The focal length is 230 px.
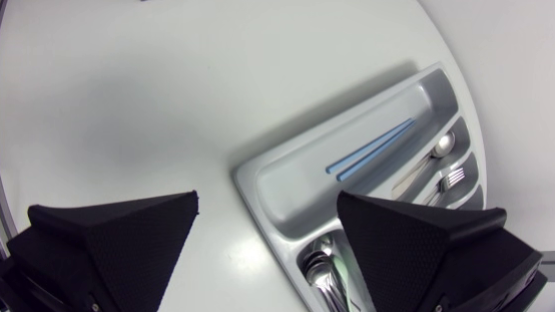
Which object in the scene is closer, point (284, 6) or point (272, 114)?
point (272, 114)

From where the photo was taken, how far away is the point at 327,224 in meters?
0.20

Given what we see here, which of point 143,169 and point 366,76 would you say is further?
point 366,76

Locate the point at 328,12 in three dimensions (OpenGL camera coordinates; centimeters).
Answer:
(7.8, 21.2, -28.5)

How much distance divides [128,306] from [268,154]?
0.16m

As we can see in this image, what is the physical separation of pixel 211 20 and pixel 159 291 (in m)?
0.27

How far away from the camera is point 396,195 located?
276 millimetres

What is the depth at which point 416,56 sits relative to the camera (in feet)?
1.12

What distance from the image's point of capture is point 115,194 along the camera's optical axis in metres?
0.18

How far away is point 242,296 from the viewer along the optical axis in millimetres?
205

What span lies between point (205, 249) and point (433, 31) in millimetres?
617

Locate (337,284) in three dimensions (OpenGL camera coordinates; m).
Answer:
(0.070, -0.150, -0.229)

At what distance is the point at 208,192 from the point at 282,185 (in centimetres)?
7.3

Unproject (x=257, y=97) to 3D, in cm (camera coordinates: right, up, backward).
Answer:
(-2.1, 6.1, -23.5)

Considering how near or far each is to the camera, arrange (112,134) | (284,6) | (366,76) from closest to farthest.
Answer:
(112,134)
(284,6)
(366,76)

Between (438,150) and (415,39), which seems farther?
(415,39)

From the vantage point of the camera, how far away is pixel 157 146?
0.20m

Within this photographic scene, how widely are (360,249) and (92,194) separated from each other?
0.766 ft

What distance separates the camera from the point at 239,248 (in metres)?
0.21

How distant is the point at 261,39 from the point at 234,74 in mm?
60

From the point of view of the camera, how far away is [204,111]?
21.6 centimetres

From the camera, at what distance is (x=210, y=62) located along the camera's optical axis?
0.22 meters

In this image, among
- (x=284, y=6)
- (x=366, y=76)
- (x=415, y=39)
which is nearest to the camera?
(x=284, y=6)
